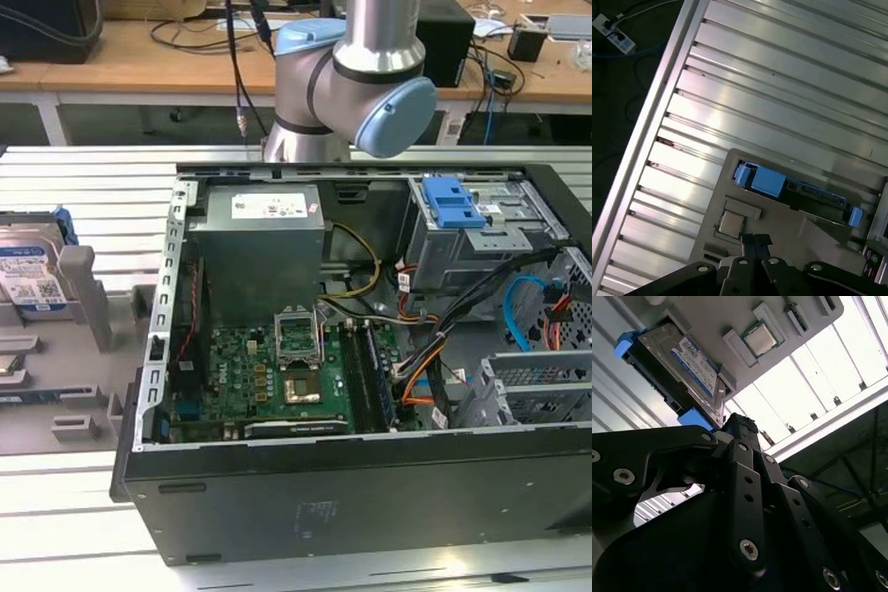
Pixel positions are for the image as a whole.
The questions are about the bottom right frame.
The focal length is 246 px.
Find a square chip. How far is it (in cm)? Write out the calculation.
Location: (761, 340)
Edges: (752, 328), (767, 351)
Span in the image = sqrt((767 - 752)**2 + (351 - 328)**2) = 27 px
Actual span ~ 3.4 cm
Distance = focal length * actual span / span in the image = 246 * 3.4 / 27 = 31.0 cm
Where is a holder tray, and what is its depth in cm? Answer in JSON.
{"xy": [713, 315], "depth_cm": 30.6}
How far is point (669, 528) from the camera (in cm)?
6.8
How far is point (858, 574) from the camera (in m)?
0.080
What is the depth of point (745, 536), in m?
0.067
